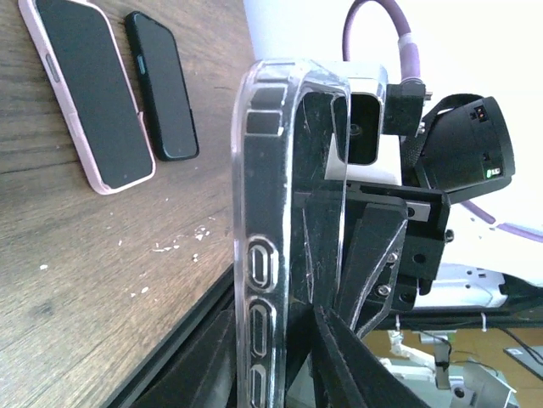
[INFO] the pink-cased phone offset from fingertips: Left by 15.1 cm, up by 2.5 cm, forward by 17.5 cm.
[INFO] the pink case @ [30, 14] offset from fingertips: Left by 16.7 cm, up by 9.6 cm, forward by 18.8 cm.
